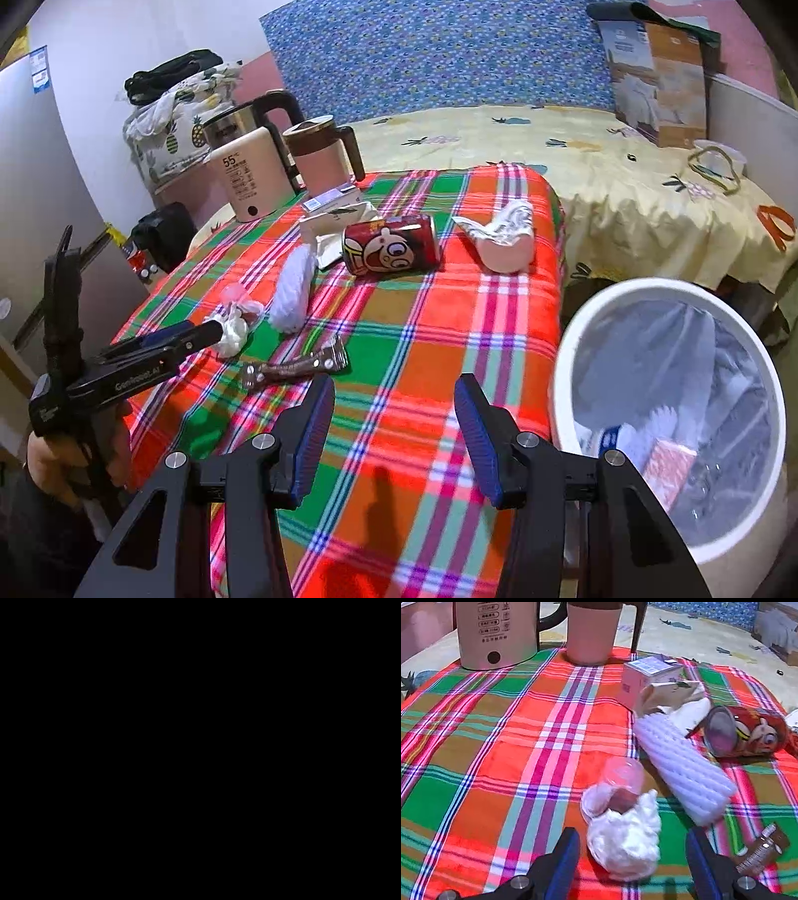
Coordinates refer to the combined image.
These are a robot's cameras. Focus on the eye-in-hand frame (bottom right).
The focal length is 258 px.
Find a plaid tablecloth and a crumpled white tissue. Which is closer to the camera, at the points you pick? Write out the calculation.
Plaid tablecloth: pixel (477, 746), depth ≈ 20.6 cm
Crumpled white tissue: pixel (625, 840), depth ≈ 13.1 cm
Compare the depths: 13.1 < 20.6
Closer: crumpled white tissue
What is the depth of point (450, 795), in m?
0.164
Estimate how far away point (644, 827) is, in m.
0.141
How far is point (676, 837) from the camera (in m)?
0.175
